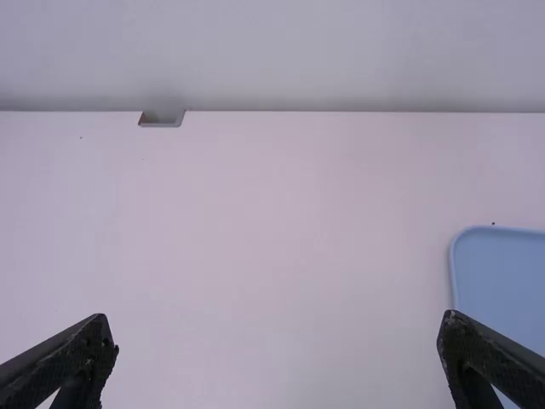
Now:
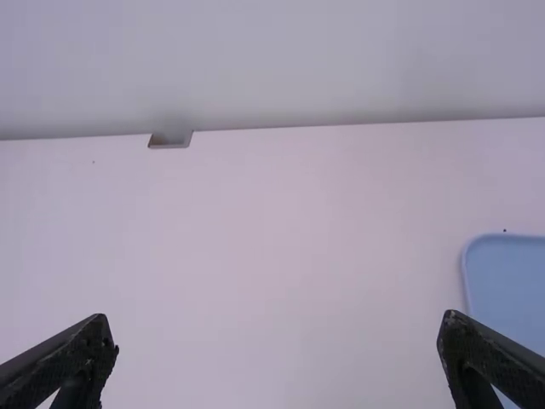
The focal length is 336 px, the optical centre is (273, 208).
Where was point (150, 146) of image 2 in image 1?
[140, 124]
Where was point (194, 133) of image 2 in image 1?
[187, 112]
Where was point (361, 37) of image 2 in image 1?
[362, 20]
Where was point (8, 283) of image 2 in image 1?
out of view
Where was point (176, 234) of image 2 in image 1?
[165, 215]
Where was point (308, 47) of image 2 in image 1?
[308, 28]
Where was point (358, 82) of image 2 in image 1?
[357, 68]
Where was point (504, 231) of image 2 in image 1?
[493, 224]
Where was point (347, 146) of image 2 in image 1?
[342, 133]
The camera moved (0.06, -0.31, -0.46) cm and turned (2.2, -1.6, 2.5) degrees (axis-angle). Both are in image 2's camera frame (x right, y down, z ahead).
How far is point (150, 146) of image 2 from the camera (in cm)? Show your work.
In image 1: (140, 124)
Lens distortion: small
Corrected for the turn = (140, 124) rotated by (-2.2, 1.6, -2.5) degrees = (149, 144)
Shift in y = 144 − 146 = -2 px, too small to triangulate
Estimated depth ≈ 48.9 cm
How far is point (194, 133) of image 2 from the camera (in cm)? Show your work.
In image 1: (187, 112)
Lens distortion: small
Corrected for the turn = (187, 112) rotated by (-2.2, 1.6, -2.5) degrees = (194, 130)
Shift in y = 130 − 133 = -3 px, too small to triangulate
Estimated depth ≈ 49.0 cm
